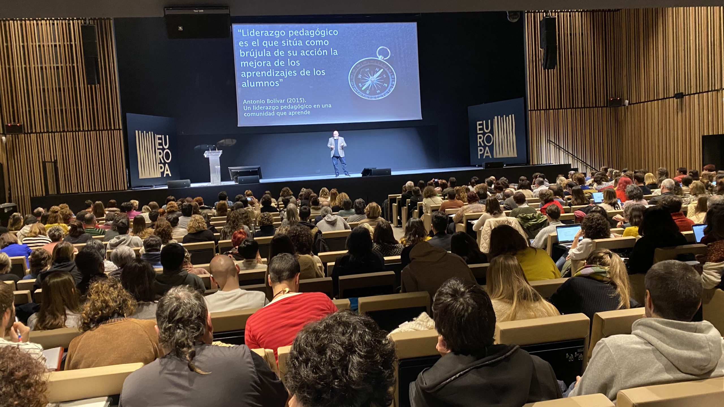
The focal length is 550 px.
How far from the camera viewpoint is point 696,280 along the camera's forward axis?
1.92m

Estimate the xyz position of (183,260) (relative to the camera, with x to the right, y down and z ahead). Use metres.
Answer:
(-1.21, 0.39, 3.71)

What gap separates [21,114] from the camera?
44.4 ft

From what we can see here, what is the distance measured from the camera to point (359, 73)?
15852 millimetres

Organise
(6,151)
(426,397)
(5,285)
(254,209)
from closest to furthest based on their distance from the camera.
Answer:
(426,397)
(5,285)
(254,209)
(6,151)

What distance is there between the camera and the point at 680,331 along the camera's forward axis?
5.91ft

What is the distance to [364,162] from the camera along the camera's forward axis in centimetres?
1723

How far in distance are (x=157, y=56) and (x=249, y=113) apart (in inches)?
119

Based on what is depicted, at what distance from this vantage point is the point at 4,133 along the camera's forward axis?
1325 cm

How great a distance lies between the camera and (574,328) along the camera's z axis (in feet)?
7.50

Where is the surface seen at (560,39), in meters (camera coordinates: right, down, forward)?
(5.82, -4.80, 15.98)

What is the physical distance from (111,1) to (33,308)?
2.75m

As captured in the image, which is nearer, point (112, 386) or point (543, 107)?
point (112, 386)

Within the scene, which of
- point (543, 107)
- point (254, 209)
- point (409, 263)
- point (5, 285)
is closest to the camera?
point (5, 285)

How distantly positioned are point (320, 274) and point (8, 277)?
242 cm

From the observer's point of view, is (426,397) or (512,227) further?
(512,227)

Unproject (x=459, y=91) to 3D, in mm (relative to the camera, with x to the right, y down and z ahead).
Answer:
(3063, -3517, 17172)

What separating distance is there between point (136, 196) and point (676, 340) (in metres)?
12.3

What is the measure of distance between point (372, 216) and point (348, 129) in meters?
10.6

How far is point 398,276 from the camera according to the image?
4.62 m

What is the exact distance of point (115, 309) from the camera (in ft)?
8.02

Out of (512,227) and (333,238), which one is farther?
(333,238)

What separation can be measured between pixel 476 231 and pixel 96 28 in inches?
438
